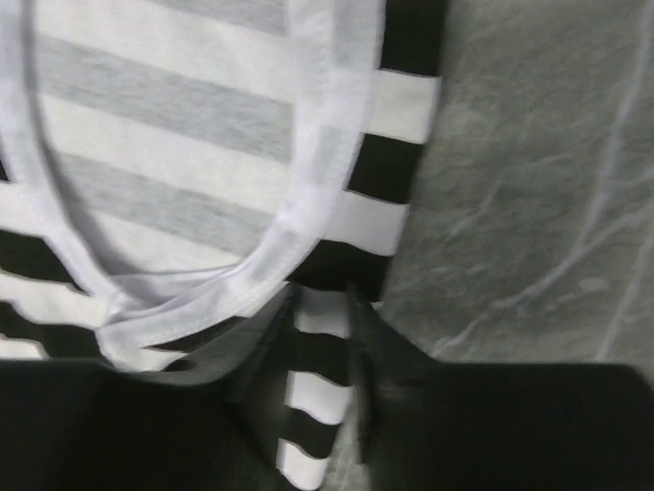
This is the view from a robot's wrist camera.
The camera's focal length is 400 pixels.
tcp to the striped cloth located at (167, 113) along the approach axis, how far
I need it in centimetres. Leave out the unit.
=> 4.3
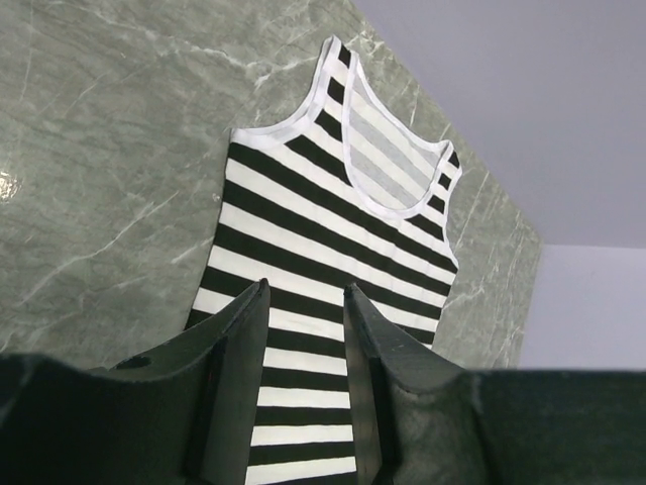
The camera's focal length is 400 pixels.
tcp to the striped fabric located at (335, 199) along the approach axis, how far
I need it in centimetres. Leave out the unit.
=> 23.8
